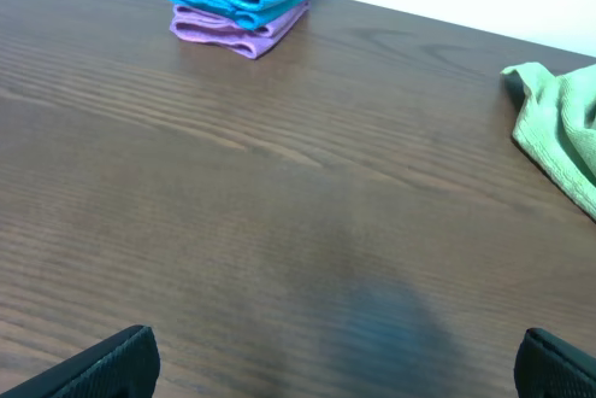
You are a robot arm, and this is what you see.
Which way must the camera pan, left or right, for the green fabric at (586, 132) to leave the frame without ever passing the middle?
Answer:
left
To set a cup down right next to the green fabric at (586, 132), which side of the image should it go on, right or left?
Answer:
right
